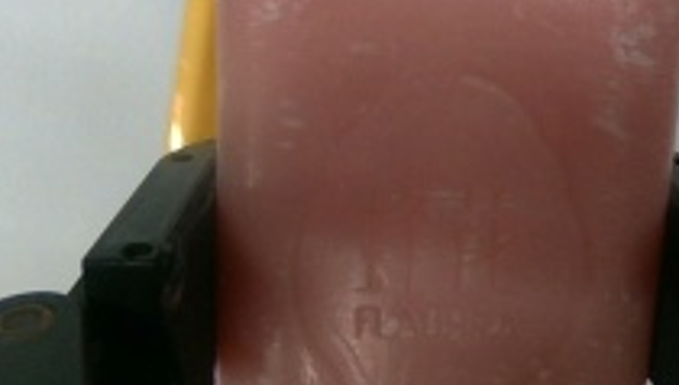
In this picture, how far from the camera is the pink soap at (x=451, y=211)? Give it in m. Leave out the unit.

0.068

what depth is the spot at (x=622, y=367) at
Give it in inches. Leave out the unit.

2.9

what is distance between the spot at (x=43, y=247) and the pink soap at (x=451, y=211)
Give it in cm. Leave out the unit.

17.3

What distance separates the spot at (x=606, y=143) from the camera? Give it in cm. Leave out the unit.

6.7

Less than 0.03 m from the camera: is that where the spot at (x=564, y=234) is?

no

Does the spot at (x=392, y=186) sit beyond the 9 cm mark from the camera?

no

